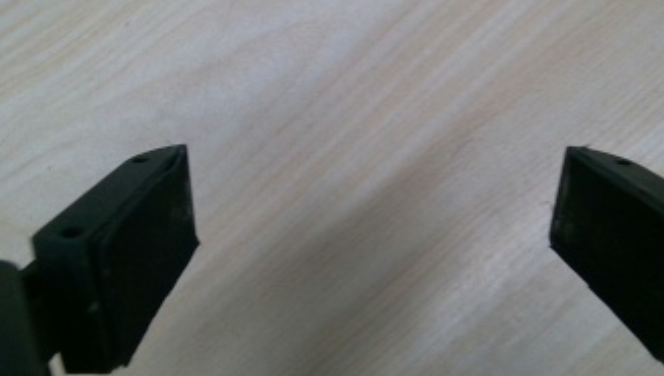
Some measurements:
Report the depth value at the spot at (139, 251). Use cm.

It's about 7.7 cm away.

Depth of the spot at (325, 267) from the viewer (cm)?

The spot at (325, 267) sits about 13.9 cm away.

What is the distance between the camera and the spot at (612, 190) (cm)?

The camera is 8.0 cm from the spot at (612, 190).

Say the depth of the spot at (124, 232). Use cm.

7.2 cm or so.

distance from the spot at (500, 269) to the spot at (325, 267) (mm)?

The distance is about 55 mm.

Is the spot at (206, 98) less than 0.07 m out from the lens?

no

